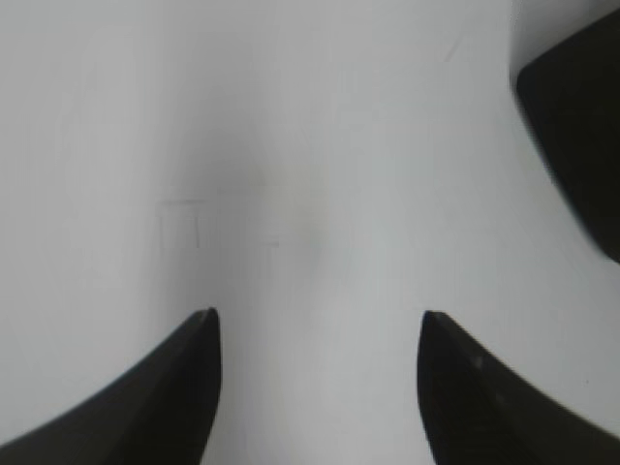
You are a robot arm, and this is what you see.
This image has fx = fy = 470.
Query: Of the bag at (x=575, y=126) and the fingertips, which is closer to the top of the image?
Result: the bag at (x=575, y=126)
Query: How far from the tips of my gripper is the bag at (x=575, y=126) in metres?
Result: 0.284 m
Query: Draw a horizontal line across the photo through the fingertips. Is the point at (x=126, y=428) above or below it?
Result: below
